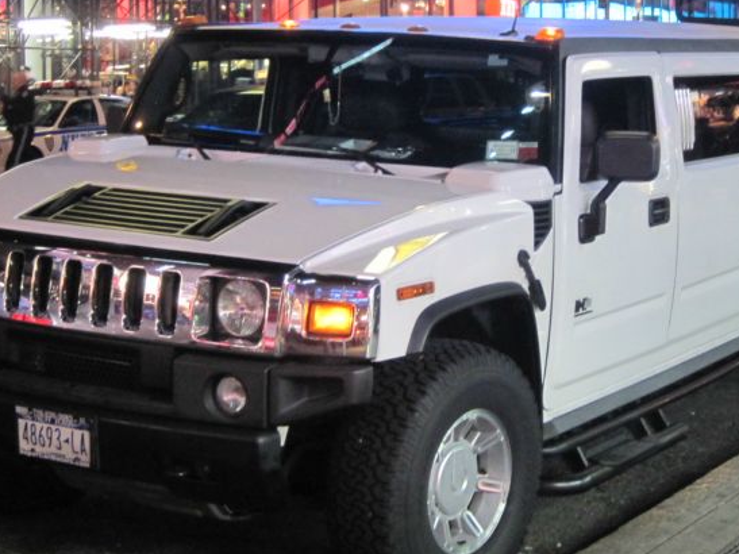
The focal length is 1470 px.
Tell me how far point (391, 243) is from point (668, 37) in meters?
2.54

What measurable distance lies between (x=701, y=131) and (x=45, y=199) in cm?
301

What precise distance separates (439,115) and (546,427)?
50.4 inches

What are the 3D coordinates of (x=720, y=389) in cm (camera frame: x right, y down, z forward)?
(207, 67, 856)

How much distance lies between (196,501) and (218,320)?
0.60m

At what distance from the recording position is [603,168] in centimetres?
550

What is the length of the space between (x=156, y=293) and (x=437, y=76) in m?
1.66

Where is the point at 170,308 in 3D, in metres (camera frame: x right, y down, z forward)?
(-0.63, 0.10, 4.71)

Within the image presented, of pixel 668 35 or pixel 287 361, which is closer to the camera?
pixel 287 361

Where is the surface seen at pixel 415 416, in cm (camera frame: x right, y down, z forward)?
(15, 44, 464)

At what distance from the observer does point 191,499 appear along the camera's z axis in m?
4.77

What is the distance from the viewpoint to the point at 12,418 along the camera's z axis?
16.4 feet

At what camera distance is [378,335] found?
4.55 m

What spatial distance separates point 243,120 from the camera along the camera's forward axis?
20.3ft

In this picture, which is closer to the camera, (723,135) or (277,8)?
(723,135)

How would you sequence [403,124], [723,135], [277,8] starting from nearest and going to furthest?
[403,124]
[723,135]
[277,8]

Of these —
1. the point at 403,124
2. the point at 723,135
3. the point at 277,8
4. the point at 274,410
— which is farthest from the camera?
the point at 277,8

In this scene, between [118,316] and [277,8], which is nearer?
[118,316]

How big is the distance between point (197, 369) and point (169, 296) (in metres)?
0.27

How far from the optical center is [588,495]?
6550 millimetres

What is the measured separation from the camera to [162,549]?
5734 millimetres

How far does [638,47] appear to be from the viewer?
20.3ft

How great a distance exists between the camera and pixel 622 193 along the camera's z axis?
5901 millimetres
